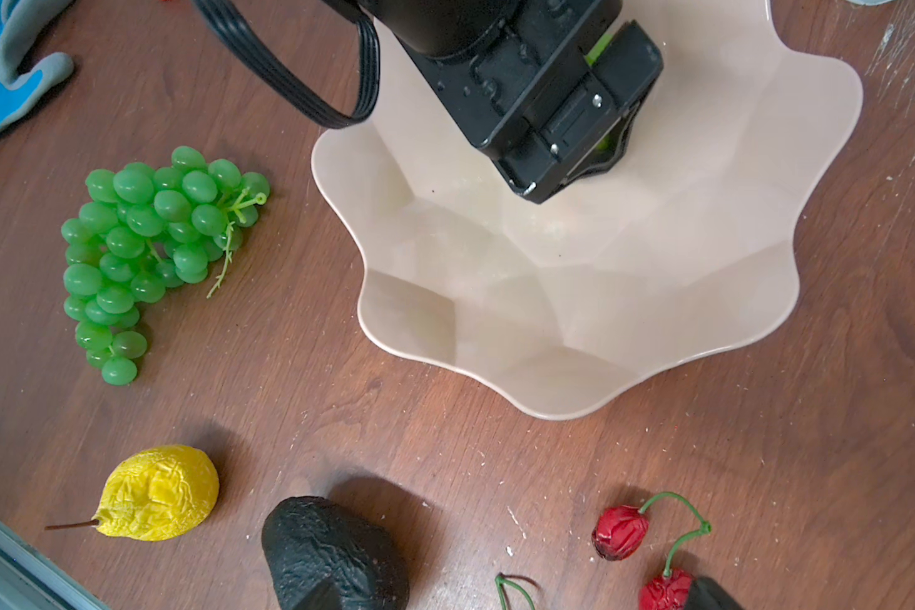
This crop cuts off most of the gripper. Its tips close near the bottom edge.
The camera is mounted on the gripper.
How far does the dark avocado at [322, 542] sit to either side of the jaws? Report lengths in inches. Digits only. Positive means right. -3.8
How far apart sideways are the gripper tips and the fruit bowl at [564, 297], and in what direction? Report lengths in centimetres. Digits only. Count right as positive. 3.2
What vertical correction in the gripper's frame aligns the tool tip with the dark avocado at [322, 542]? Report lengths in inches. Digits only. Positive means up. -3.5
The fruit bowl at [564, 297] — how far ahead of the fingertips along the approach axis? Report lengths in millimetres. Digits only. 174
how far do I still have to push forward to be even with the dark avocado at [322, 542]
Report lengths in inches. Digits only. 3.7
